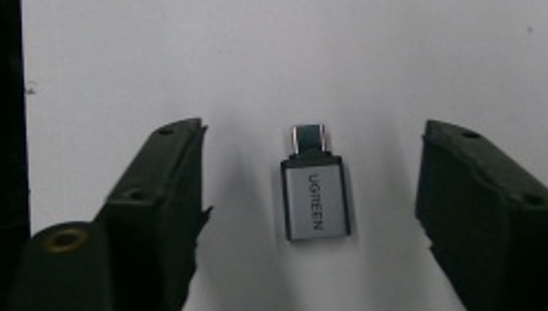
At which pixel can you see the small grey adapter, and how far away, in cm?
(316, 193), 11 cm
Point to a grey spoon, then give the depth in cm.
I can't tell, because I don't see any grey spoon.
